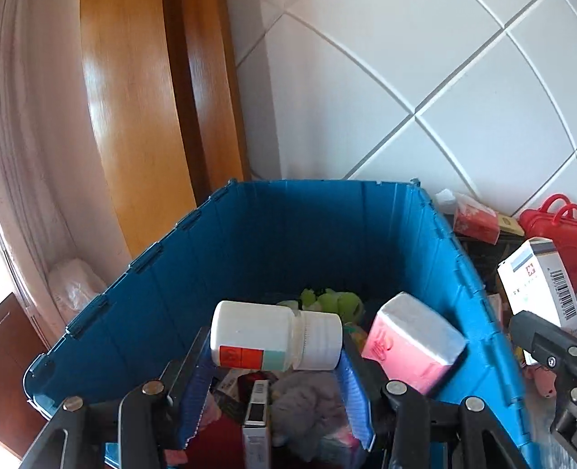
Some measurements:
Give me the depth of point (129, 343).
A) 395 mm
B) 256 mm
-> B) 256 mm
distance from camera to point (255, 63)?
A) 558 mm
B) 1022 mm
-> A) 558 mm
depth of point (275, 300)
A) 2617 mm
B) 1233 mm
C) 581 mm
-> C) 581 mm
